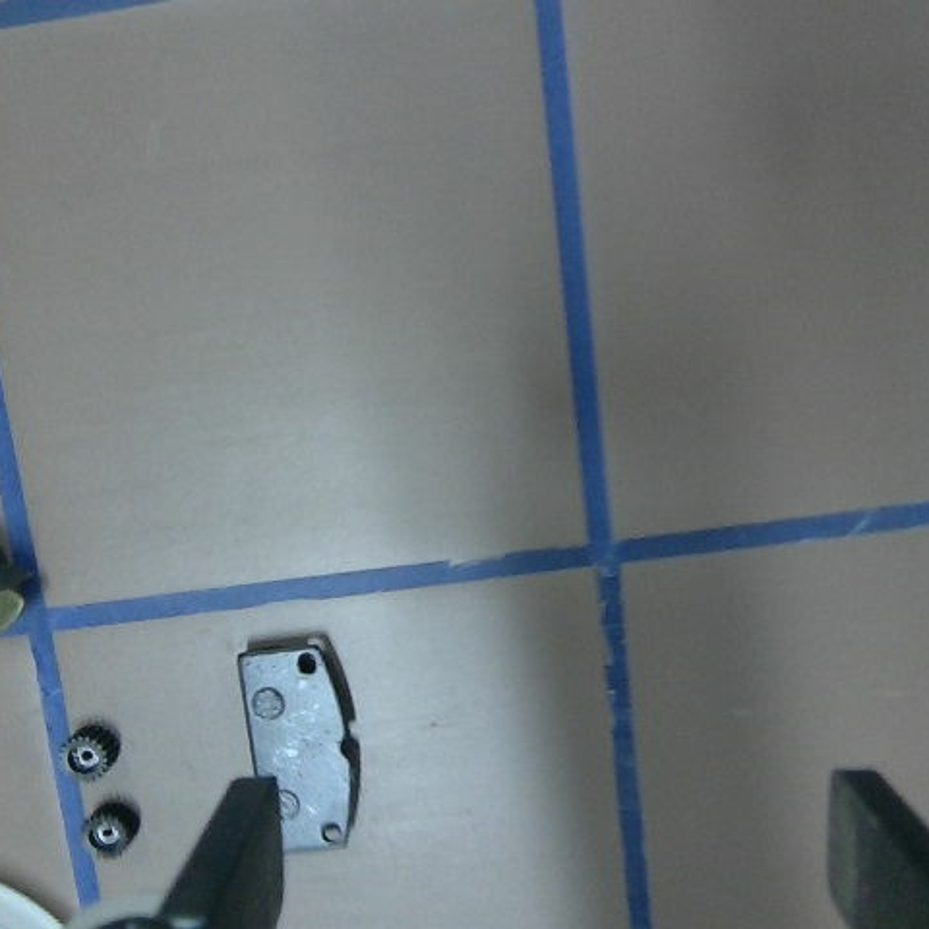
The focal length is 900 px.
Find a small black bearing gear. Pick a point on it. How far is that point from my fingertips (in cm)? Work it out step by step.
Where the fingertips would meet: at (548, 790), depth ≈ 16.0 cm
Small black bearing gear: at (89, 753), depth ≈ 38.3 cm
Forward = object depth − fingertip depth = 38.3 − 16.0 = 22.3 cm
Right of the fingertips ≈ -17.9 cm
Down from the fingertips ≈ 6.5 cm
Total distance = √(forward² + right² + down²) = √(22.3² + (-17.9)² + 6.5²) = 29.3 cm
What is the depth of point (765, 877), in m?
0.383
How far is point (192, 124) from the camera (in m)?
0.350
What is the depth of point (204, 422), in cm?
36.6
